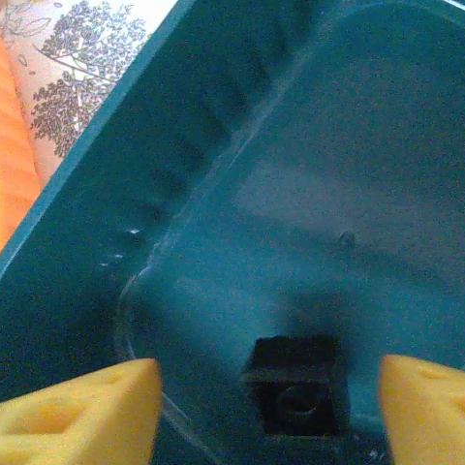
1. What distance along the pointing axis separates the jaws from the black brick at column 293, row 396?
0.020 metres
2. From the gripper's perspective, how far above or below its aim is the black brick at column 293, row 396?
down by 0.030 metres
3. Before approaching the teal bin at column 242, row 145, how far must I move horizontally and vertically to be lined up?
left by 0.011 metres / up by 0.034 metres
